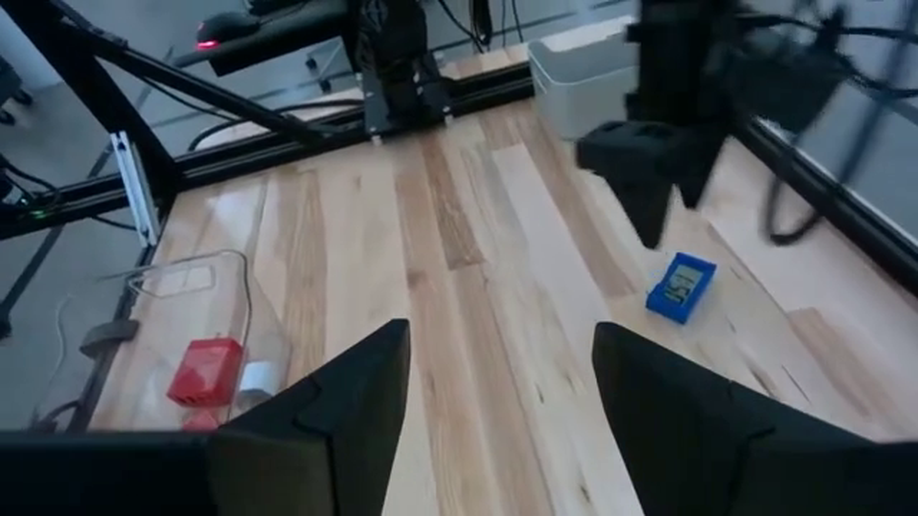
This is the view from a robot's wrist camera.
Which side of the frame, right or left, holds the small red rectangular block at (202, 387)?
1) left
2) right
1
Would you be wrong to say the small red rectangular block at (202, 387) is in neither the centre nor the left of the picture?
1) no
2) yes
2
